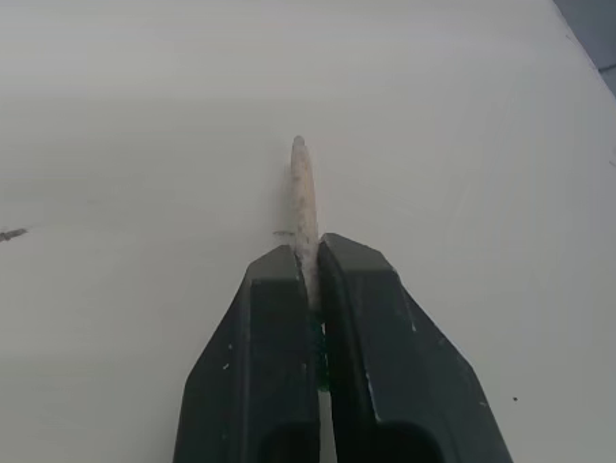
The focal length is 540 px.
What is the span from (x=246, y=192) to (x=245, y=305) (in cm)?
5.7

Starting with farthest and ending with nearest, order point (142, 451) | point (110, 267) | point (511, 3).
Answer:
point (511, 3) → point (110, 267) → point (142, 451)

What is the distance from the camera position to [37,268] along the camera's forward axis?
0.354 ft

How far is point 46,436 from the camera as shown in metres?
0.09

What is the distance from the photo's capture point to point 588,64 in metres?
0.18

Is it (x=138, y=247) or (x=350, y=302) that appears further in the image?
(x=138, y=247)

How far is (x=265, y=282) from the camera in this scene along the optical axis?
7.7 cm

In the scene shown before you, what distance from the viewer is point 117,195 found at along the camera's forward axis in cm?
12.3

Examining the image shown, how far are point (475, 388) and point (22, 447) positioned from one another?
0.07 metres

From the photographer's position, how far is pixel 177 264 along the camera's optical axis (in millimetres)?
113

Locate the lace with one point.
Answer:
[302, 198]

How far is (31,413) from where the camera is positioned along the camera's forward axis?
0.09 metres

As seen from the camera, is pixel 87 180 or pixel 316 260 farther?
pixel 87 180

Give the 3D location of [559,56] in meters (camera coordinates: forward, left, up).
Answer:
(0.187, -0.086, 0.060)

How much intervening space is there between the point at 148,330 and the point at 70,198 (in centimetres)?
4.0

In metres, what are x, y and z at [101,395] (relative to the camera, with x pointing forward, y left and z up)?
(0.094, 0.037, -0.029)

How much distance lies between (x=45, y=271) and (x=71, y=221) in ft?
0.04

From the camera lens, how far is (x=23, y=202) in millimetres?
118
